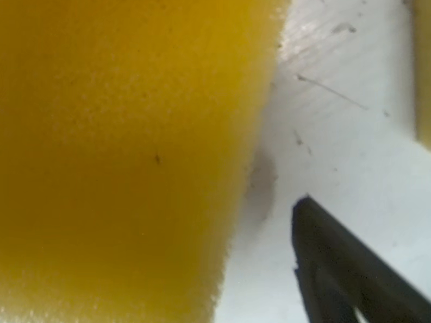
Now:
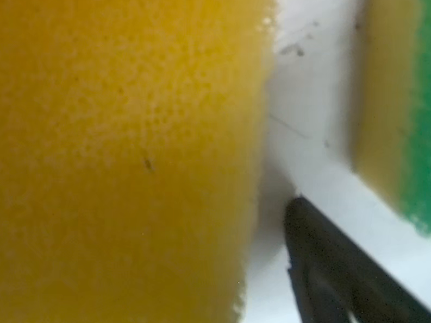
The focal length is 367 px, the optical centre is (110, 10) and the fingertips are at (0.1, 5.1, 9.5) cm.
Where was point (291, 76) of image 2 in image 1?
[345, 51]
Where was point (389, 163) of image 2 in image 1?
out of view
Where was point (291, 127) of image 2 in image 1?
[350, 99]
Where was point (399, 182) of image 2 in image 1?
out of view
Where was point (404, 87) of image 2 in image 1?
out of view
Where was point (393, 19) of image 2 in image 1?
out of view
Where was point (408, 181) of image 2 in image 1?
out of view
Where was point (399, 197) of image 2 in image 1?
out of view
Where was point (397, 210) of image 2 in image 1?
out of view
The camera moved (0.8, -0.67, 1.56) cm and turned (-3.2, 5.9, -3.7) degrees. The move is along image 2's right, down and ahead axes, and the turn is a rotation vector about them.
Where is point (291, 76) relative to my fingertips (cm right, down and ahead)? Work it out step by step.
Match in image 1: (345, 51)
Lens distortion: small
Without the rotation = (345, 51) rotated by (3.2, -5.9, 3.7) degrees = (292, 42)
Parallax in y = 42 - 76 = -34 px
Pixels from centre = 42 - 10 = 32 px
Depth = (focal length × move down - pixels from centre × move ahead) / parallax = (367 × (-0.67) - 32 × 1.56) / (-34) = (-245.89 - 49.92) / (-34) = -295.81 / (-34) = 8.7 cm
Right of the camera = (x - centre x) × depth / focal length = (291 - 110) × 8.7 / 367 = 4.3 cm
Down from the camera = (y - centre y) × depth / focal length = (76 - 10) × 8.7 / 367 = 1.6 cm
From the fingertips = (right, down, depth) - fingertips = (4.3, 1.6, 8.7) - (0.1, 5.1, 9.5) = (4.2, -3.5, -0.8) cm
Is that point where the fingertips would close? no
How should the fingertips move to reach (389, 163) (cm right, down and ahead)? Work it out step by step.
Match in image 1: out of view, so can't triangulate
Depth by eye ≈ 8.1 cm
Right of the camera ≈ 6.2 cm
Down from the camera ≈ 3.2 cm
From the fingertips = (right, down, depth) - fingertips = (6.2, 3.2, 8.1) - (0.1, 5.1, 9.5) = (6.1, -1.9, -1.4) cm
Is that point where the fingertips would close? no
